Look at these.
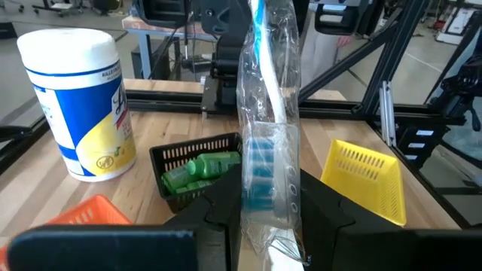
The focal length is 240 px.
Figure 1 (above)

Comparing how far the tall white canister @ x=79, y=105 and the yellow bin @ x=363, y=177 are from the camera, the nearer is the tall white canister.
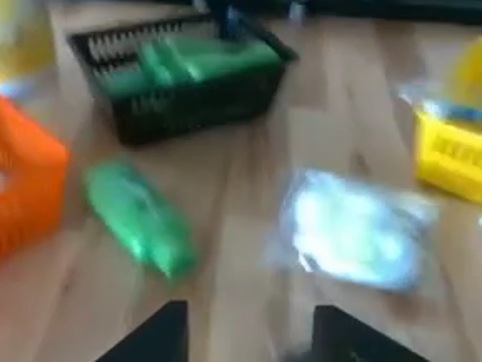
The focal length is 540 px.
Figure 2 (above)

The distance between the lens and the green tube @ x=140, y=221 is 12.4 inches.
